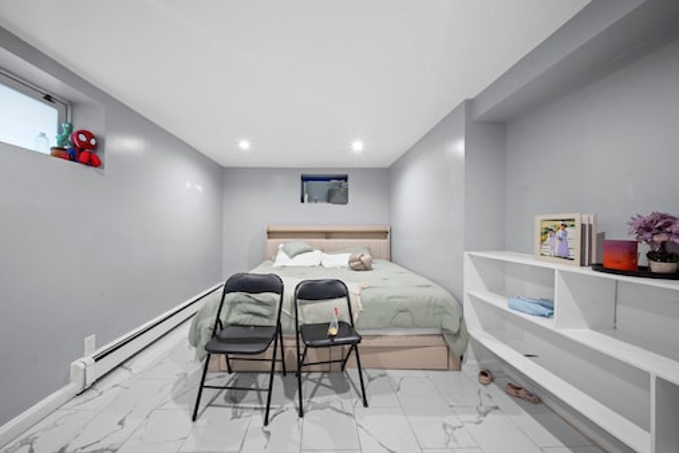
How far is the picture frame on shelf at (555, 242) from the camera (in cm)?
149.8
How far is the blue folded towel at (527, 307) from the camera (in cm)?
163.7
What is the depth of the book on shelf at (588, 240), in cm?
139.9
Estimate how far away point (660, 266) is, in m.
1.094
